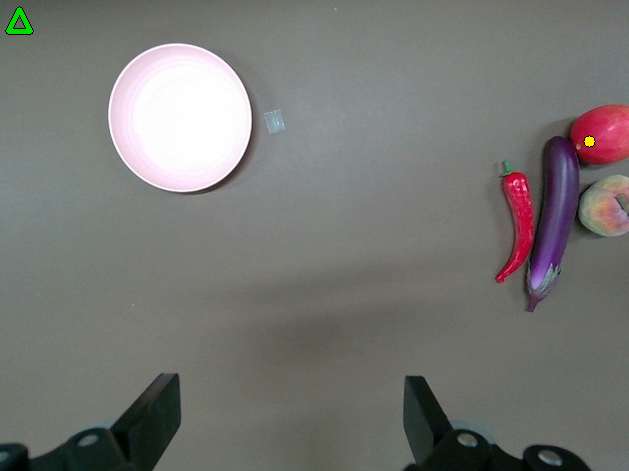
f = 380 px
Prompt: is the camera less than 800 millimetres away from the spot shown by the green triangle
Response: yes

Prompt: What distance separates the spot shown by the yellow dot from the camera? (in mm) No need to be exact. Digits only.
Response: 493

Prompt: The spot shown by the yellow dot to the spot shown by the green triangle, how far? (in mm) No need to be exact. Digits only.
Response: 793

